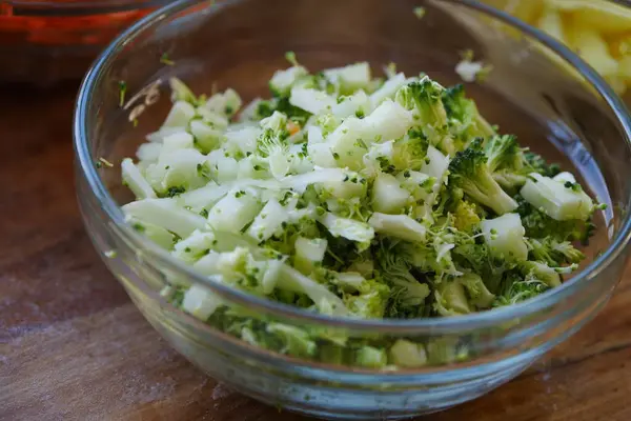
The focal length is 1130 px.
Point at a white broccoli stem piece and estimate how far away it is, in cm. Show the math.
Pixel: (166, 216)
Edge pixels: (124, 205), (205, 225)
Span in the image = sqrt((205 - 124)**2 + (225 - 205)**2) = 83 px
True span ~ 2.0 cm
Depth = focal length * true span / span in the image = 1130 * 2.0 / 83 = 27.2 cm
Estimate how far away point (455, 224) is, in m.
0.276
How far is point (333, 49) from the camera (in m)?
0.373
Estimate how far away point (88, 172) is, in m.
0.267
